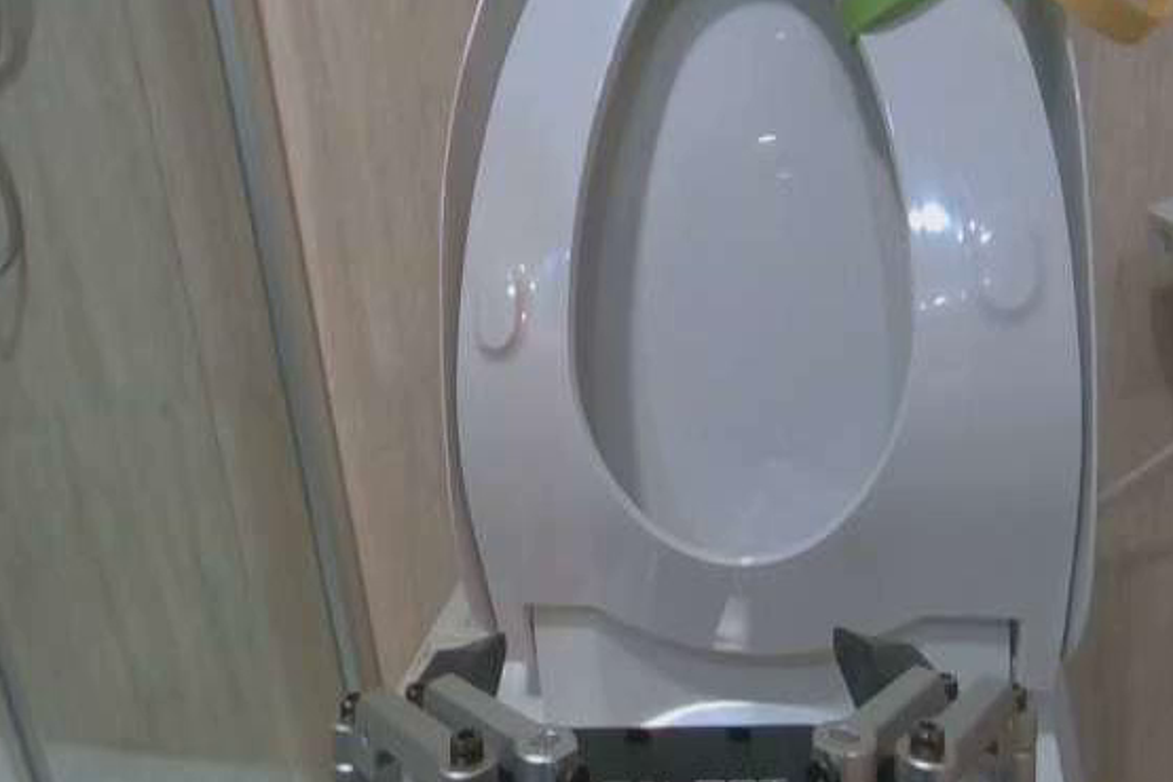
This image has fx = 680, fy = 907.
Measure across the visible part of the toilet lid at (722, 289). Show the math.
Real span ≈ 35.4 cm
Edge pixels: (464, 271), (1075, 314)
Span in the image = √((1075 − 464)² + (314 − 271)²) = 613 px
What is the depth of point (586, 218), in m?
0.438
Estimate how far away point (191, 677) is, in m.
0.761
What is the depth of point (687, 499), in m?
0.488
